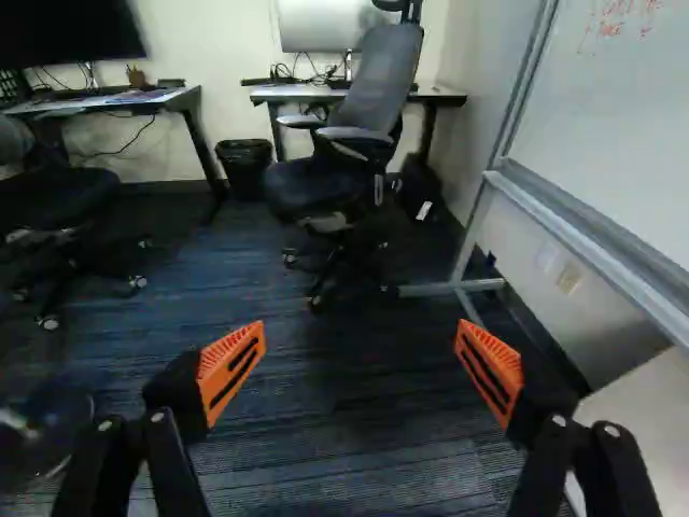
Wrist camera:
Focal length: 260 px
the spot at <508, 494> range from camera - 74 centimetres
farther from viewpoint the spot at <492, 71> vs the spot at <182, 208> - the spot at <182, 208>
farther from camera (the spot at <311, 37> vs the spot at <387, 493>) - the spot at <311, 37>
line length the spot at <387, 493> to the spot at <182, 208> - 214 centimetres
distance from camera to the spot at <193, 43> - 154 centimetres
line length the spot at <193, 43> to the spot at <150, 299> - 156 centimetres
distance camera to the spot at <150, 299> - 127 centimetres
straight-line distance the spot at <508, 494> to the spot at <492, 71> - 179 centimetres
